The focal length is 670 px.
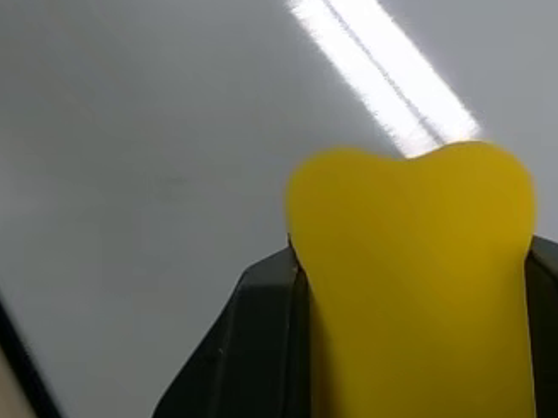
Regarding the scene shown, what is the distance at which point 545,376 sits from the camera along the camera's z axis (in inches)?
3.00

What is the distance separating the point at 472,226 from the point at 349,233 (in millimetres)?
16

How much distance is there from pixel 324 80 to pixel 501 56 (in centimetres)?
3.2

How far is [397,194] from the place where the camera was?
9.0 centimetres

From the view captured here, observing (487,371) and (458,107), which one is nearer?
(487,371)

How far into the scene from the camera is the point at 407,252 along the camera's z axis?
8.7 centimetres

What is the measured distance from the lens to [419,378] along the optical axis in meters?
0.081

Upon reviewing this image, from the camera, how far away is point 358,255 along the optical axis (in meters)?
0.088

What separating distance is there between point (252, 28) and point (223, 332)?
0.071 meters

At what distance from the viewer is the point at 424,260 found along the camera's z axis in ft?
0.284

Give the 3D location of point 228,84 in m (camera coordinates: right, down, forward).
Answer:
(-0.009, -0.024, 0.127)

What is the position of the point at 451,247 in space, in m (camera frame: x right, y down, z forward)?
(0.023, 0.005, 0.087)

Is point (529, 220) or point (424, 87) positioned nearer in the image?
point (529, 220)

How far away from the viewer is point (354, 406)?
81mm

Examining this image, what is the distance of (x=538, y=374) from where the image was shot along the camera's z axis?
0.258ft

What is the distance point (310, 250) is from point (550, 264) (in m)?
0.031

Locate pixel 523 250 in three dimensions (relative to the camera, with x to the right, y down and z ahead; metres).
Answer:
(0.032, 0.006, 0.086)

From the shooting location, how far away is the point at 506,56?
117 millimetres

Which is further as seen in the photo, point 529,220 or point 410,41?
point 410,41

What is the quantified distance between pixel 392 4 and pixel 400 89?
0.65 inches
